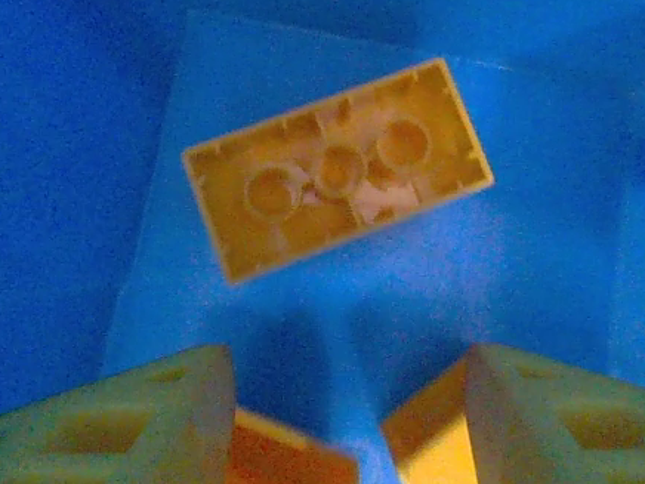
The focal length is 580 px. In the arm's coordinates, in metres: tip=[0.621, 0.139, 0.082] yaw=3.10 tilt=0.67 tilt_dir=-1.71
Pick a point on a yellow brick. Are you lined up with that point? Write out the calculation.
Yellow brick: pixel (336, 167)
Going straight down, the gripper lands at: (332, 339)
Offset right in the image ≈ 0.000 m
Offset up in the image ≈ 0.040 m
Image right, in the arm's axes = (cos(yaw), sin(yaw)) = (cos(3.10), sin(3.10)) = (-0.999, 0.042)
Image up, in the arm's axes = (-sin(yaw), cos(yaw)) = (-0.042, -0.999)
Move = offset right × image right + offset up × image up = 0.000 × (-0.999, 0.042) + 0.040 × (-0.042, -0.999) = (-0.002, -0.040) m
Goal = tip + move = (0.621, 0.139) + (-0.002, -0.040) = (0.619, 0.099) m
Distance to move = √((-0.002)² + (-0.040)²) = 0.040 m
Lined up (within 0.02 m)? 0.040 ≥ 0.02, so no
